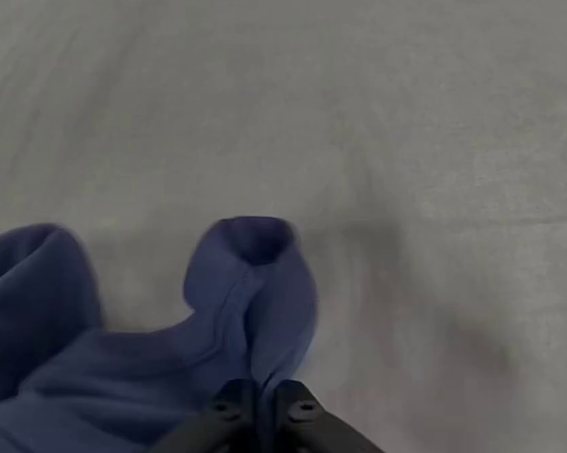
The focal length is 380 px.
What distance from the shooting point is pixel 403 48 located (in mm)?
194

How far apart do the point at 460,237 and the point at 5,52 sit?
1.060 feet

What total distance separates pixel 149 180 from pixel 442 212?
117mm

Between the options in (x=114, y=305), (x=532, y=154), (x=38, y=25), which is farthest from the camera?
(x=38, y=25)

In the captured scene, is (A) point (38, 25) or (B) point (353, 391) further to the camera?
(A) point (38, 25)

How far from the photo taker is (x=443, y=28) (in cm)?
20.7

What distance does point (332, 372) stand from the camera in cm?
11.2

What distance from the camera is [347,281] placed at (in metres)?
0.13

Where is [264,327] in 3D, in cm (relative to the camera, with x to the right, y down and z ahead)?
(-0.6, 3.1, 11.6)

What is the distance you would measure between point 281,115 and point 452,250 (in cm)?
9.3

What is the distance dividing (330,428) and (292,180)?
0.09 metres

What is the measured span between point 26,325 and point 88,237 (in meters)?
0.04

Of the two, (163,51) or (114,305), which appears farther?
(163,51)

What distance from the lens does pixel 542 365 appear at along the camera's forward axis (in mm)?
106

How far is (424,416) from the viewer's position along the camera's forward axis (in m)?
0.10

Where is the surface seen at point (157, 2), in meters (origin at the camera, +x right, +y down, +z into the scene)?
(-0.091, -0.164, 0.239)

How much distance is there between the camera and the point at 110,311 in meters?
0.12

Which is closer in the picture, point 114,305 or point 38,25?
point 114,305

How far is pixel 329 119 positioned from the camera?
0.17m

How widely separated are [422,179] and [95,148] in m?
0.14

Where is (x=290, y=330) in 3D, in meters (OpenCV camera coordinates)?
(0.002, 0.032, 0.115)

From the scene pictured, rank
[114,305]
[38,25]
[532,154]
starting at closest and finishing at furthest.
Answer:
[114,305]
[532,154]
[38,25]

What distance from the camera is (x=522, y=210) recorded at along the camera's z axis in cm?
13.6
